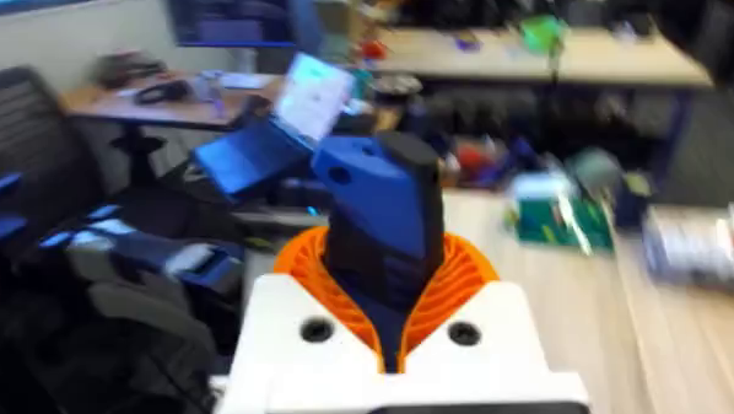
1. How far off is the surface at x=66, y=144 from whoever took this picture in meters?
~1.86 m.
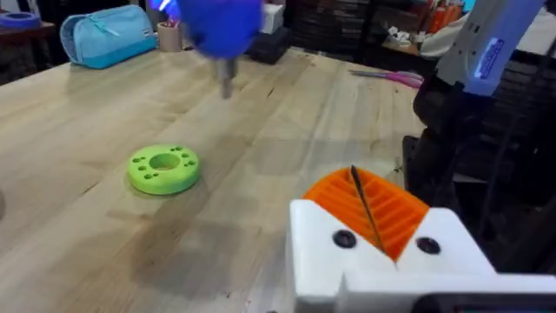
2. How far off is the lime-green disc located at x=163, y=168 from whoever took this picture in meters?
~0.44 m.
